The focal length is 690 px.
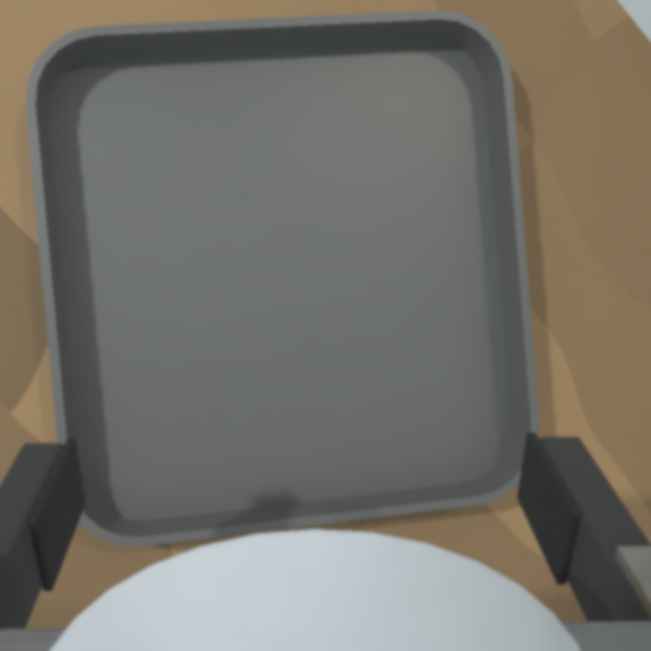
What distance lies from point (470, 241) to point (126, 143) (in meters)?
0.10

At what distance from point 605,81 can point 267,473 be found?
0.15m

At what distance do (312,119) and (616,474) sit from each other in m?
0.14

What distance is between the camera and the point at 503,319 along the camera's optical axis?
7.83 inches

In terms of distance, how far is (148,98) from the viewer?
180mm

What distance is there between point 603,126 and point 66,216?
0.508ft

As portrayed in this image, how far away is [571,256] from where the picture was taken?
0.20m

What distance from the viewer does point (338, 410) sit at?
0.19 m

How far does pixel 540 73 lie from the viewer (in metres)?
0.20

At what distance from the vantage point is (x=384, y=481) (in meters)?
0.20

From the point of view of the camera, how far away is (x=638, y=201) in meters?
0.21

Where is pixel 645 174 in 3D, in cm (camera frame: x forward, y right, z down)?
(20.8, 9.4, -4.5)

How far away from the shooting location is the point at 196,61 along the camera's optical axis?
0.18 m

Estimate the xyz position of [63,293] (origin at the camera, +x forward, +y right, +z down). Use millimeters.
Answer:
(179, -69, -8)
